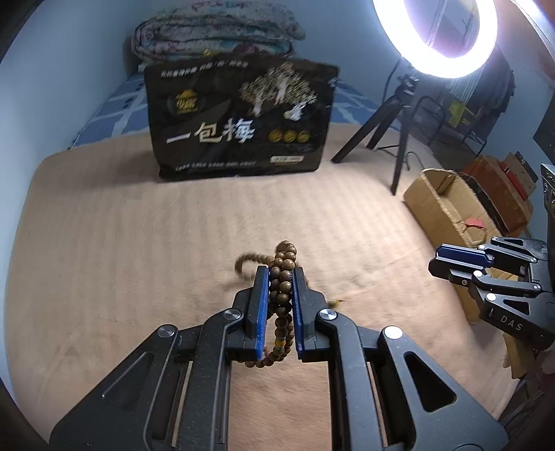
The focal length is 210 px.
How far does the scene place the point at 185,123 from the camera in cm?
21.8

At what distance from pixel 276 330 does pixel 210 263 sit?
0.379ft

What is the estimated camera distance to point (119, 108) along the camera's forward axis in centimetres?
40.8

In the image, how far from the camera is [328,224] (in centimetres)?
25.9

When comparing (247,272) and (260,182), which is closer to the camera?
(247,272)

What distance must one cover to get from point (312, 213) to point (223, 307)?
0.507 ft

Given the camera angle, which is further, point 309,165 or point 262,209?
point 309,165

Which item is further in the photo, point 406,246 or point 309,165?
point 309,165

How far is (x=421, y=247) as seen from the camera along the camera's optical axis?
26.4cm

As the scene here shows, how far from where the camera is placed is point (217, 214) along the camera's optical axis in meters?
0.239

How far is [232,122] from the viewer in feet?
0.787

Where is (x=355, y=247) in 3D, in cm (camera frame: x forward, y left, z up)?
(24.5, -9.3, -3.5)

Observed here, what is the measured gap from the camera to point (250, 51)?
71.0 centimetres

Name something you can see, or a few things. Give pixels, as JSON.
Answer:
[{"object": "wooden bead strand", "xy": [283, 295]}]

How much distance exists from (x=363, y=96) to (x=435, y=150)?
3.809ft

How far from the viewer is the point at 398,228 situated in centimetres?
28.0

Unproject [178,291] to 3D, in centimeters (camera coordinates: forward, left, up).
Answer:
(17.6, 9.3, -6.8)

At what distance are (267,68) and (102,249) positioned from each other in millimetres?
277
